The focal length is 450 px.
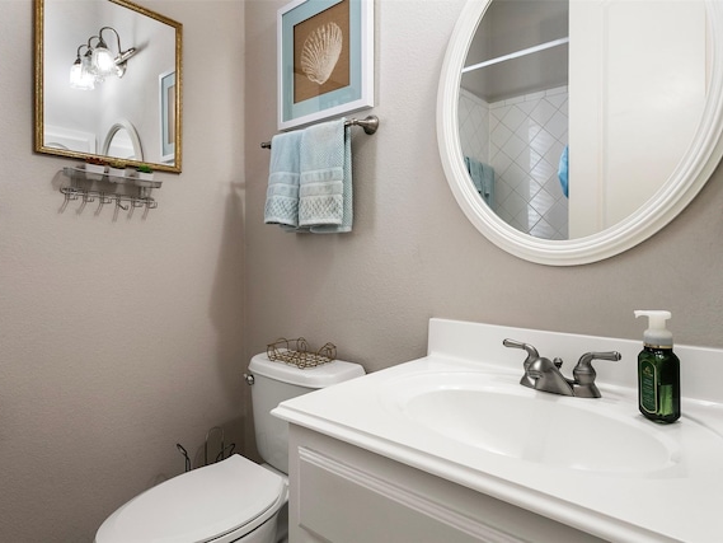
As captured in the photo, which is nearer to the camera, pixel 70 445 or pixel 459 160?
pixel 459 160

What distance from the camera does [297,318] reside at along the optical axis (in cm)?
161

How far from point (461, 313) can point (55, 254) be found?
1.19 m

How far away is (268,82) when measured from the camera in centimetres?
172

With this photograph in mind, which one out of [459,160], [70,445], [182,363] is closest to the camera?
[459,160]

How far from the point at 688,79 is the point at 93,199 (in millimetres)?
1578

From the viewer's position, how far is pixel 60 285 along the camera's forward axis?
136 centimetres

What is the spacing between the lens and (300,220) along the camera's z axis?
141cm

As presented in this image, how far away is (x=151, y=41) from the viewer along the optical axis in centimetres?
153

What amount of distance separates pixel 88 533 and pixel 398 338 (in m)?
1.14

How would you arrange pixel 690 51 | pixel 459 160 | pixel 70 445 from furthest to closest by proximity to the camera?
pixel 70 445 > pixel 459 160 > pixel 690 51

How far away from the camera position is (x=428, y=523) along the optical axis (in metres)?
0.62

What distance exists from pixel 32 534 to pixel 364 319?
113 centimetres

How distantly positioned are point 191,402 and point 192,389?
1.8 inches

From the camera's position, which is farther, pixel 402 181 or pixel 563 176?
pixel 402 181

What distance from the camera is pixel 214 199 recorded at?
68.3 inches

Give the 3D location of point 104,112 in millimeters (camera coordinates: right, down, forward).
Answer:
(-810, -501, 1443)

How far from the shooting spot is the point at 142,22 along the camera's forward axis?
152cm

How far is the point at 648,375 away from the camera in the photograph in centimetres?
75

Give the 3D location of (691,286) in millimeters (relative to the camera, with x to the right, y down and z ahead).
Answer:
(641, 30, 872)

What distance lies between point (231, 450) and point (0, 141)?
1282 mm

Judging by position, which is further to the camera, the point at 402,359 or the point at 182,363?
the point at 182,363

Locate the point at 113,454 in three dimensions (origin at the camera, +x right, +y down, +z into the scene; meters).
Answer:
(-0.80, 0.59, 1.48)
